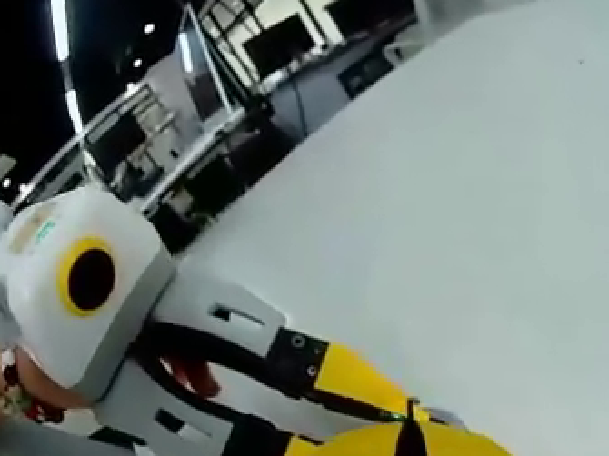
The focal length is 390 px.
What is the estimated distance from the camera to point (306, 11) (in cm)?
373.3

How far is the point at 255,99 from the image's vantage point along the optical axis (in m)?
0.803

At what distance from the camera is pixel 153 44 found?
4713mm

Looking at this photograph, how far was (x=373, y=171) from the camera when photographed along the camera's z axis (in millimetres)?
408

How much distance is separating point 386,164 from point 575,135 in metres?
0.202

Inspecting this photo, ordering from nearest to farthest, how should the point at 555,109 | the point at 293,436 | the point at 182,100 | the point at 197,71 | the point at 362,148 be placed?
the point at 293,436 → the point at 555,109 → the point at 362,148 → the point at 197,71 → the point at 182,100

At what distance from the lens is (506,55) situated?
19.34 inches

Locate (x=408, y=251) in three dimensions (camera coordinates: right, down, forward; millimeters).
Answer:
(72, 17, 260)

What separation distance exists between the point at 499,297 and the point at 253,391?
0.171m

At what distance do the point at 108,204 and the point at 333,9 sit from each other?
3.663 metres

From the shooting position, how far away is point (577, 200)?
191 mm

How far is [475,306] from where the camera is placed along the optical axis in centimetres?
18.6

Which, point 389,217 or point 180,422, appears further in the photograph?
point 389,217

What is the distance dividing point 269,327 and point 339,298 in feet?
0.389

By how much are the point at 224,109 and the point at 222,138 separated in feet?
0.197

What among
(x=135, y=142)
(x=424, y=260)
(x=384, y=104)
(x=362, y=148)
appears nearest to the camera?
(x=424, y=260)

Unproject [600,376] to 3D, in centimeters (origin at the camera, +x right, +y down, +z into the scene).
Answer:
(11.4, 6.2, 11.1)

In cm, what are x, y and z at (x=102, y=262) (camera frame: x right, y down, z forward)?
(-8.0, 1.2, 13.6)

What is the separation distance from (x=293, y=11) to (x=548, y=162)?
433.1 centimetres

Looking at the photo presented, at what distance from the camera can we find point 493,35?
2.095 ft

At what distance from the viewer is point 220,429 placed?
0.425 feet

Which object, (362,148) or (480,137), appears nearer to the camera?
(480,137)

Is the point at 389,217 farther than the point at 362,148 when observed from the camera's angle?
No
